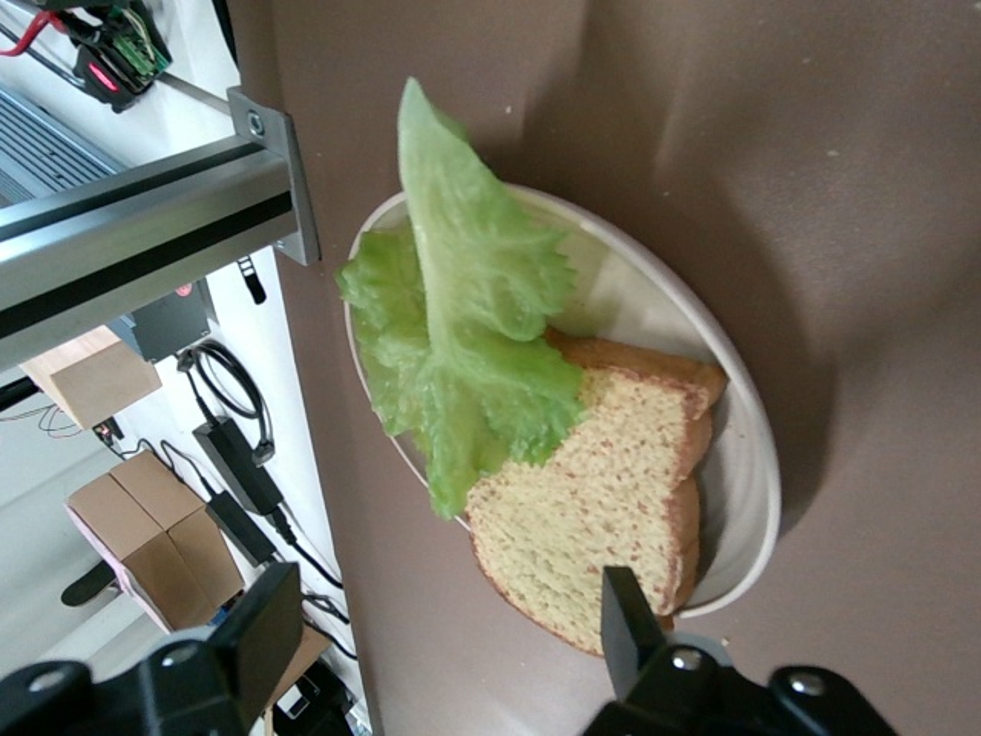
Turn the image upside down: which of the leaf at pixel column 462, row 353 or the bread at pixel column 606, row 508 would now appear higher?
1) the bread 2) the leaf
1
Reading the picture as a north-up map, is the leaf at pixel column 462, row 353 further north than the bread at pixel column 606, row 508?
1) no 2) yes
2
